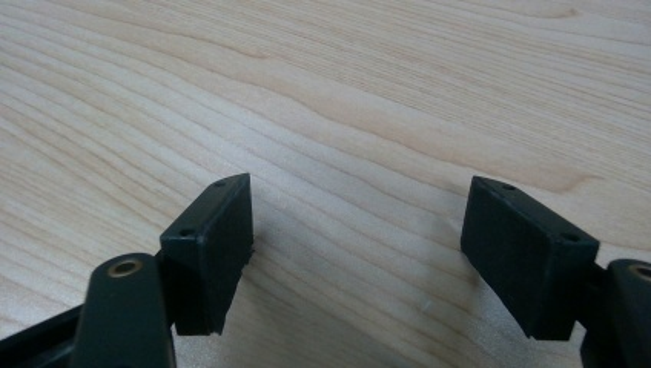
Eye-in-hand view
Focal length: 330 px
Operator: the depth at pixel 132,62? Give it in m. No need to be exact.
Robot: 0.15 meters
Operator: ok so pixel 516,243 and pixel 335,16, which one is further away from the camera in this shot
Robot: pixel 335,16
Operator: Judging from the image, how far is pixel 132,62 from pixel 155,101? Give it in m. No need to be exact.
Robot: 0.03 meters
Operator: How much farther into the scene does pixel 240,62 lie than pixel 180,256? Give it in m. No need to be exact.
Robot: 0.08 meters
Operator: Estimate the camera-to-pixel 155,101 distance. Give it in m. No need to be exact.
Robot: 0.13 meters
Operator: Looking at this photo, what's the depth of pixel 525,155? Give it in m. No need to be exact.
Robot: 0.12 meters
